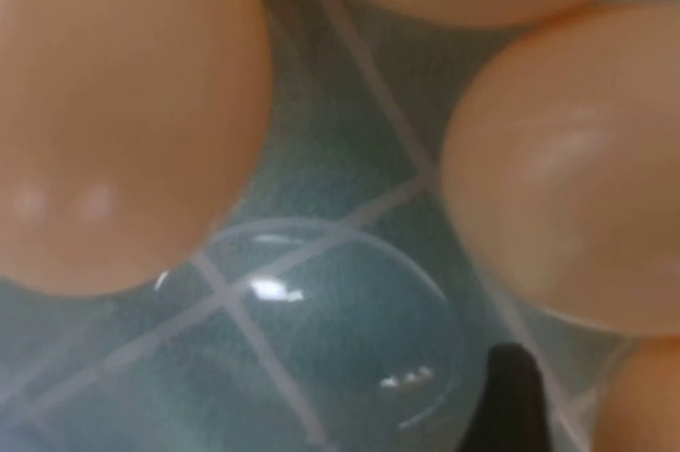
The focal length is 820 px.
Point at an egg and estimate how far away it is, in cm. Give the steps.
Location: (656, 162)
Edges: (655, 2), (655, 334)
Span in the image = 334 - 2 = 332 px
Real span ≈ 4.2 cm
Distance from the camera = focal length × real span / span in the image = 820 × 4.2 / 332 = 10.4 cm
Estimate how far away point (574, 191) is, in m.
0.099
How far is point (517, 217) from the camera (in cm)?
10.3
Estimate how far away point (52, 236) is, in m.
0.092
